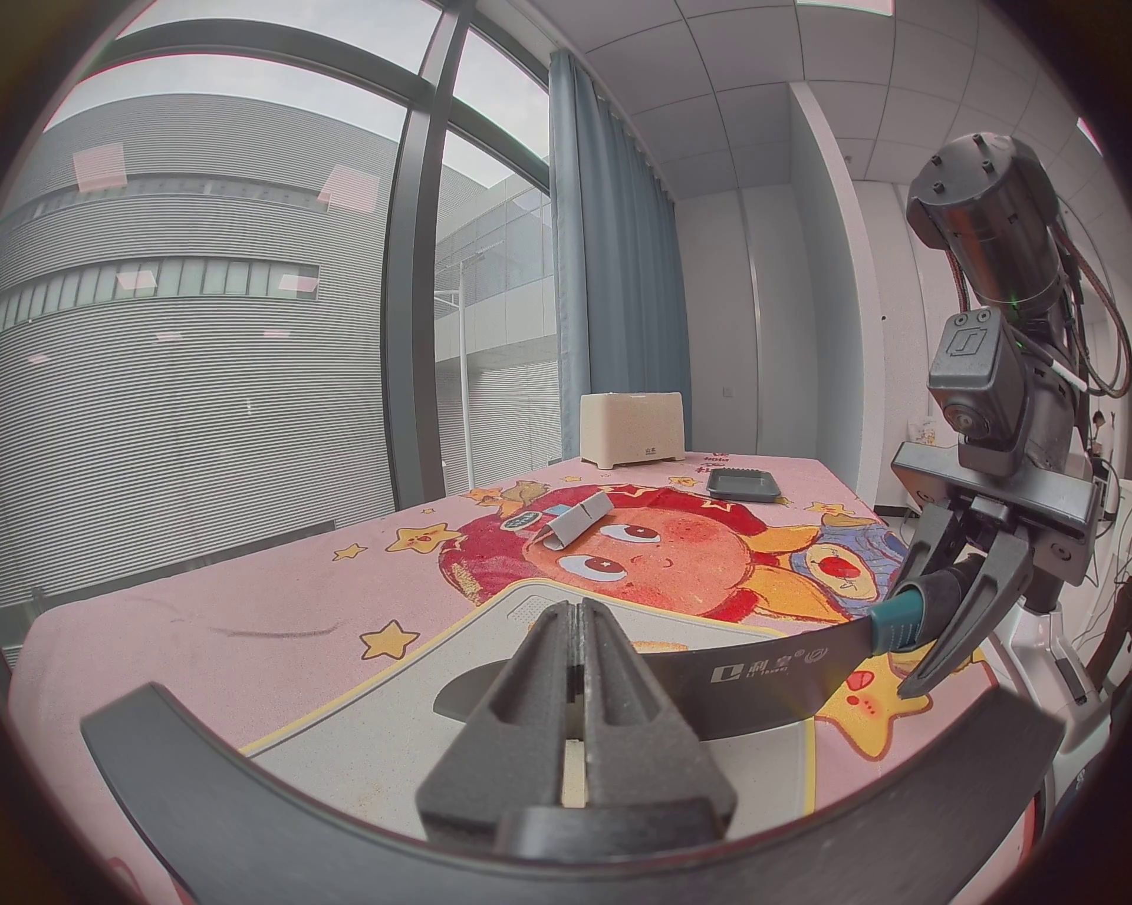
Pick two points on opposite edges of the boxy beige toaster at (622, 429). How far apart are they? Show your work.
True span ≈ 24.9 cm
Edges: (579, 432), (683, 427)
Span in the image = √((683 - 579)² + (432 - 427)²) = 104 px
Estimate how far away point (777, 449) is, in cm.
226.6
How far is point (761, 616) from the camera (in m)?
0.17
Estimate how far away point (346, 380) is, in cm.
68.1
